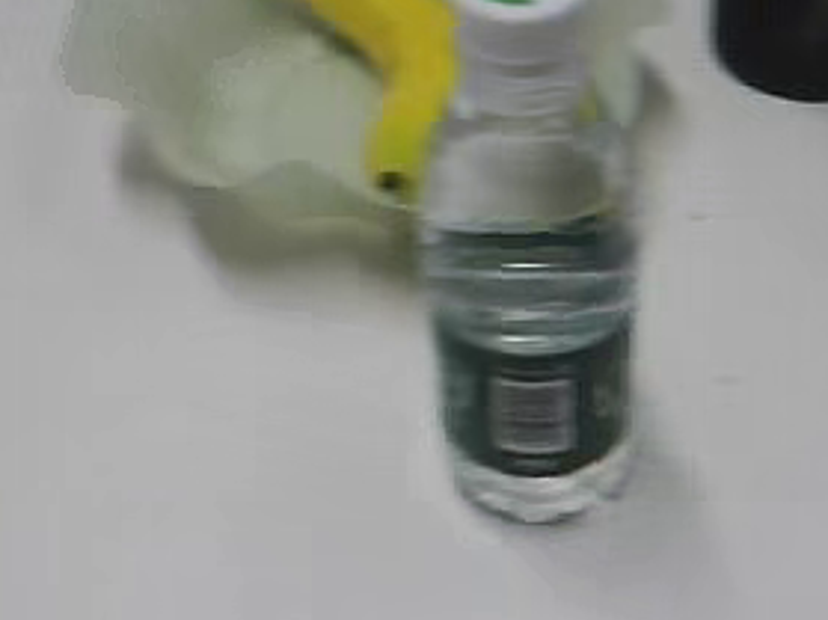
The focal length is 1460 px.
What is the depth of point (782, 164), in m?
0.538
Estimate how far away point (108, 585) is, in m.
0.422
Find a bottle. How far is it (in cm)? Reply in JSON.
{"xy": [523, 188], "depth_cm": 34.6}
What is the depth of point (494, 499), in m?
0.429
